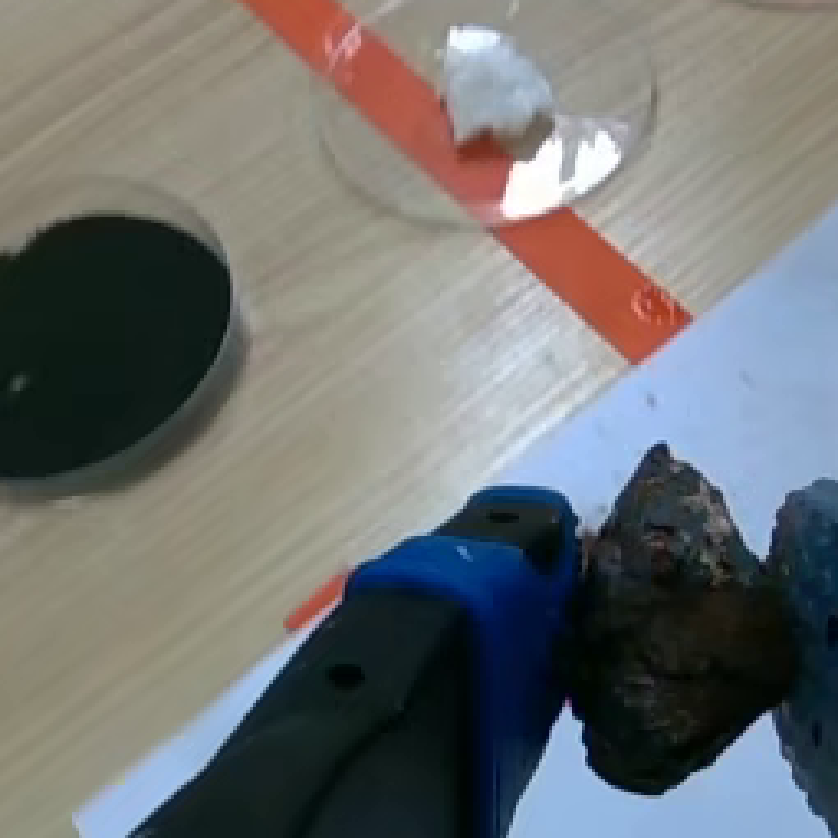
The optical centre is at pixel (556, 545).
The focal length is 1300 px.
How is the dark brown mineral positioned relative to the camera? Give its x, y, z in meters, where the axes are x right, y down, z forward.
0.012, 0.013, 0.139
